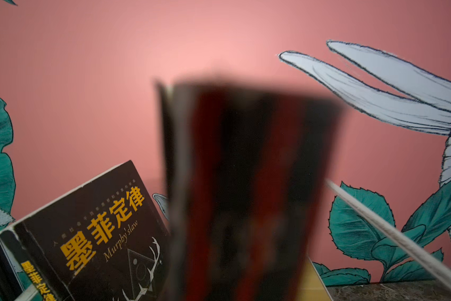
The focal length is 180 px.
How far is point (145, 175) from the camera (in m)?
0.44
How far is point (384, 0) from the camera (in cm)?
33.6
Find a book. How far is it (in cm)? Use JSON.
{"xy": [88, 246], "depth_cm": 16.7}
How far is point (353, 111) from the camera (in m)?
0.39
